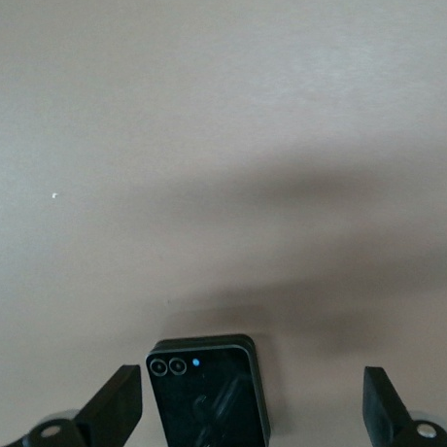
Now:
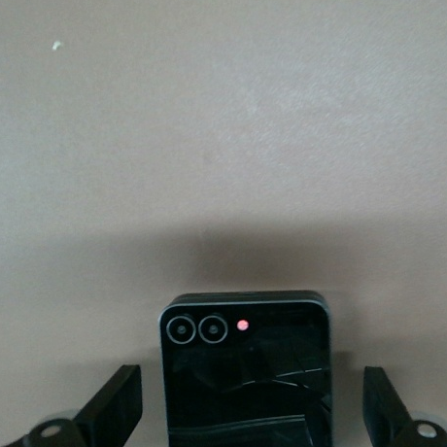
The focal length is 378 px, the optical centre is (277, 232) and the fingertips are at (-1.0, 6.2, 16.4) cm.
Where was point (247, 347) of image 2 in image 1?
[201, 375]
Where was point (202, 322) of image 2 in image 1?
[170, 362]
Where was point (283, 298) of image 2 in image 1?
[219, 344]
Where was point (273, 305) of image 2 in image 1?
[212, 350]
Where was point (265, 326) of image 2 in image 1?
[210, 363]
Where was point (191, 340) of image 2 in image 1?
[166, 373]
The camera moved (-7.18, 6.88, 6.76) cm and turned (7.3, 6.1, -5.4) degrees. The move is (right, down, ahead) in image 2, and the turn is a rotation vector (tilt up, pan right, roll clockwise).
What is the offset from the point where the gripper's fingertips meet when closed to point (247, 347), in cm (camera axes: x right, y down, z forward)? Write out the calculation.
Same point in image 1: (201, 375)
Lens distortion: small
Without the rotation = (201, 375) rotated by (-7.3, -6.1, 5.4) degrees = (135, 428)
Parallax in x = 135 − 247 = -112 px
Pixels from centre = 135 − 277 = -142 px
Depth = (focal length × move right − pixels from centre × move ahead) ÷ parallax = (378 × (-7.18) − (-142) × 6.76) ÷ (-112) = (-2714.04 − (-959.92)) ÷ (-112) = -1754.12 ÷ (-112) = 15.7 cm
Right of the camera = (x − centre x) × depth ÷ focal length = (247 − 277) × 15.7 ÷ 378 = -1.2 cm
Down from the camera = (y − centre y) × depth ÷ focal length = (347 − 232) × 15.7 ÷ 378 = 4.8 cm
From the fingertips = (right, down, depth) − fingertips = (-1.2, 4.8, 15.7) − (-1.0, 6.2, 16.4) = (-0.2, -1.4, -0.7) cm
Would the fingertips close on that exact spot? maybe
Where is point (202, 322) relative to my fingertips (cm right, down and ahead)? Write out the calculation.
Same point in image 1: (170, 362)
Lens distortion: small
Without the rotation = (170, 362) rotated by (-7.3, -6.1, 5.4) degrees = (102, 411)
Parallax in x = 102 − 202 = -100 px
Pixels from centre = 102 − 277 = -175 px
Depth = (focal length × move right − pixels from centre × move ahead) ÷ parallax = (378 × (-7.18) − (-175) × 6.76) ÷ (-100) = (-2714.04 − (-1183)) ÷ (-100) = -1531.04 ÷ (-100) = 15.3 cm
Right of the camera = (x − centre x) × depth ÷ focal length = (202 − 277) × 15.3 ÷ 378 = -3.0 cm
Down from the camera = (y − centre y) × depth ÷ focal length = (322 − 232) × 15.3 ÷ 378 = 3.6 cm
From the fingertips = (right, down, depth) − fingertips = (-3.0, 3.6, 15.3) − (-1.0, 6.2, 16.4) = (-2.0, -2.6, -1.1) cm
Would the fingertips close on that exact spot? no
